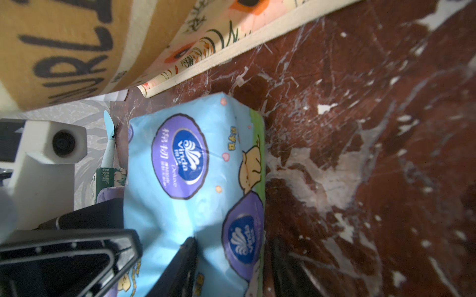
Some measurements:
sideways offset the blue pack vs gripper
(in cm)
2.1 centimeters left
How far forward is the blue pack, measured from the fingertips along where the gripper points? (in cm)
around 0.8 centimeters
To line the tool tip up with the blue pack, do you move up or down in the image?
up
